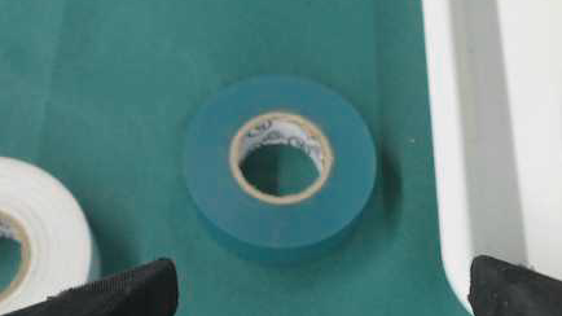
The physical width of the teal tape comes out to 6.9 centimetres.
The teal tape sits 31.2 centimetres from the camera.
